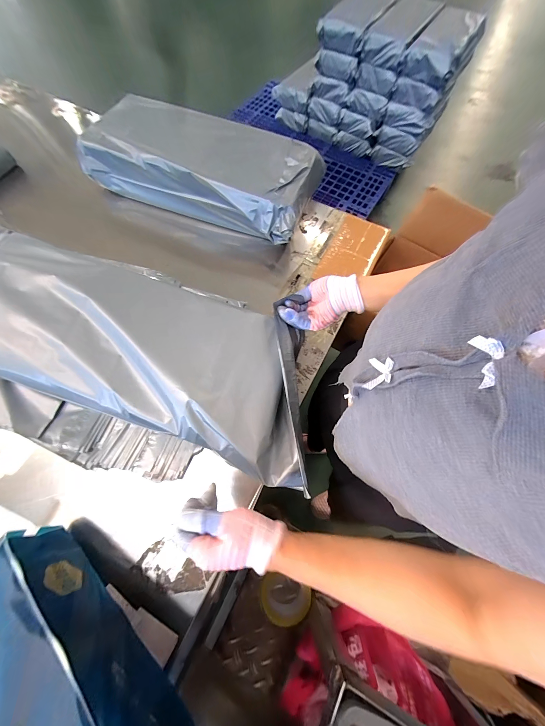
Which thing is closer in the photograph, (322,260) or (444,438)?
(444,438)

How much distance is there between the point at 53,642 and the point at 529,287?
528 mm

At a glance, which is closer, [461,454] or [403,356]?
[461,454]

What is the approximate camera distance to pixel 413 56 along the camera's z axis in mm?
1126

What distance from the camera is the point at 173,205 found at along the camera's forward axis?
25.82 inches

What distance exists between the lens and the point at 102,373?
38.7 centimetres

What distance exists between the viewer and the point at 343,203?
1602mm

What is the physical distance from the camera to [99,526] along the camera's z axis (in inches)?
17.58

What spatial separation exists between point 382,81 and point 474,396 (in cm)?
184.7

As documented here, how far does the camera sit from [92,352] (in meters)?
0.40

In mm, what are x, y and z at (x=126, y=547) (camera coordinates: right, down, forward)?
(-251, 316, 443)

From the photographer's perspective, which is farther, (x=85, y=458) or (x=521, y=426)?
(x=85, y=458)

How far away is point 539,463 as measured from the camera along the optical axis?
0.13 m

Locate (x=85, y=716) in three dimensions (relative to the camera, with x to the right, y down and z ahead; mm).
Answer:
(-177, 334, 244)

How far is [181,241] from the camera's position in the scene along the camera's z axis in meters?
0.77

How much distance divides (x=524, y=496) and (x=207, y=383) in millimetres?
346

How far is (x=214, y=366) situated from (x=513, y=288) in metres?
0.35

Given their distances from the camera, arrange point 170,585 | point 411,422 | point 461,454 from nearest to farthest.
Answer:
point 461,454 → point 411,422 → point 170,585

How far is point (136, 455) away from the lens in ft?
1.50

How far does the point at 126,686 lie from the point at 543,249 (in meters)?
0.55

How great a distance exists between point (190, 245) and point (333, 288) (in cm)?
53.3

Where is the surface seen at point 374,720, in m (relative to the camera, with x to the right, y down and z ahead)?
(0.139, 0.490, 0.353)

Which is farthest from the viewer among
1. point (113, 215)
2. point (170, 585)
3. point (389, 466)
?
point (113, 215)
